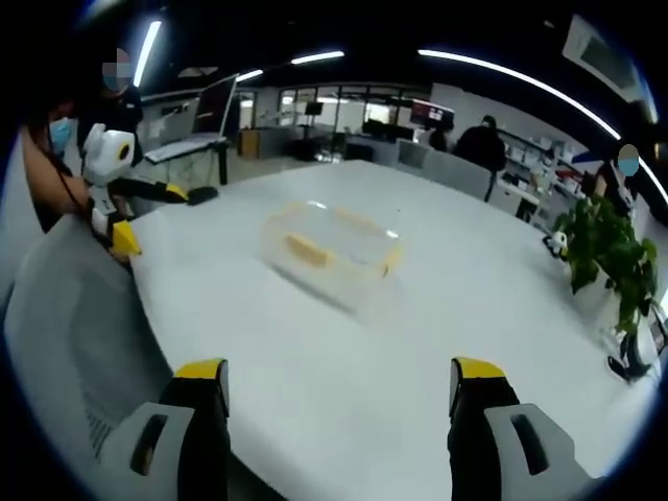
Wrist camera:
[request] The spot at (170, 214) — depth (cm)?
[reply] 44.4 centimetres
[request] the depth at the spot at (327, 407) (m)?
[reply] 0.165 metres
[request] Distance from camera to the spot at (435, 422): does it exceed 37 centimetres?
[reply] No
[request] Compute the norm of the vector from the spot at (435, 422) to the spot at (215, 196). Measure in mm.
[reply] 679 millimetres
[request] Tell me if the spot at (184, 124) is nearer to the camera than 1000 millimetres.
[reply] No
